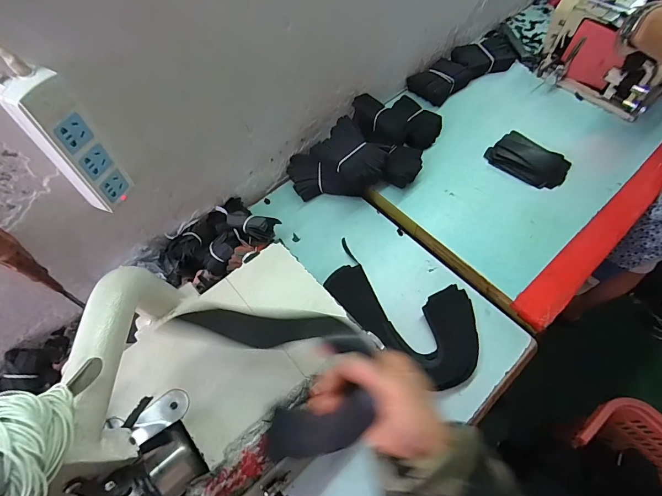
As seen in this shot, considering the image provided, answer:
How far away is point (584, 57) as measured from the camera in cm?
74.4

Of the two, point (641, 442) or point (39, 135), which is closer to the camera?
point (39, 135)

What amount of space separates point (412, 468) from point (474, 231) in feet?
1.546

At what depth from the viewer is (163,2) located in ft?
1.325

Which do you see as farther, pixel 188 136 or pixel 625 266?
pixel 625 266

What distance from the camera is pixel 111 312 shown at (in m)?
0.341

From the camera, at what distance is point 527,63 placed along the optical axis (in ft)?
2.742

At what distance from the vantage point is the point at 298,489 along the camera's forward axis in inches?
18.61

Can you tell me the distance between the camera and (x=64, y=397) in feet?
0.846

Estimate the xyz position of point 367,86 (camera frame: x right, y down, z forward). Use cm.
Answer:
(7.6, -33.5, 72.6)

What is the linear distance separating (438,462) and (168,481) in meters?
0.296

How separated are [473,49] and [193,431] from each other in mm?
950

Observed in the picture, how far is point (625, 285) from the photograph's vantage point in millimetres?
1060

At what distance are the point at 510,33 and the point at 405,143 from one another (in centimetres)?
48.2

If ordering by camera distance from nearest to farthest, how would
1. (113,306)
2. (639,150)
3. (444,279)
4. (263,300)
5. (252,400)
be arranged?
(113,306)
(252,400)
(263,300)
(444,279)
(639,150)

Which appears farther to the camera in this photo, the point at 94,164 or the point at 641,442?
the point at 641,442

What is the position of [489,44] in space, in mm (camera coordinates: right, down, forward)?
(377, -483, 834)

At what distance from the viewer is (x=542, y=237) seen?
625 millimetres

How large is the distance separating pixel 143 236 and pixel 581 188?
804 mm

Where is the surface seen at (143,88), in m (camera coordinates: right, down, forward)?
(-0.226, -0.192, 0.423)

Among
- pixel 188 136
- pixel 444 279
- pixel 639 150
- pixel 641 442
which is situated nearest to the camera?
pixel 188 136

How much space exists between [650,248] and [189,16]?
932mm

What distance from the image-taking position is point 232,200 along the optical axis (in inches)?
26.08
